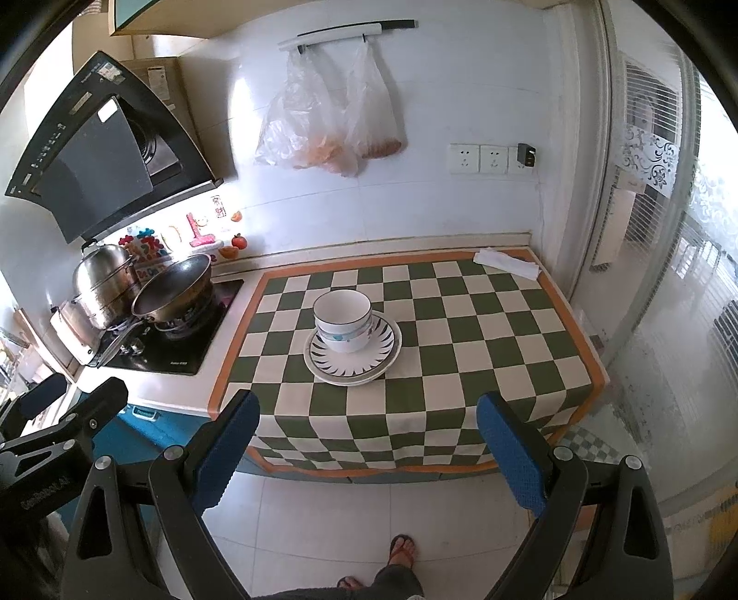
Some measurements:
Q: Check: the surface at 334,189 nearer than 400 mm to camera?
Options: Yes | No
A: No
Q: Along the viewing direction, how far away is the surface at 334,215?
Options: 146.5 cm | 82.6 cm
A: 82.6 cm
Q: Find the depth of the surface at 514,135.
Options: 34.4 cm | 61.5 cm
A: 61.5 cm
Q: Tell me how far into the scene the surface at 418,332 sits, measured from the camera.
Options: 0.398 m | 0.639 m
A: 0.639 m
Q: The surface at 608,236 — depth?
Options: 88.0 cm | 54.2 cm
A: 54.2 cm
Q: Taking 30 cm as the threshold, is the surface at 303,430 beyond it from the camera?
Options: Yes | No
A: Yes
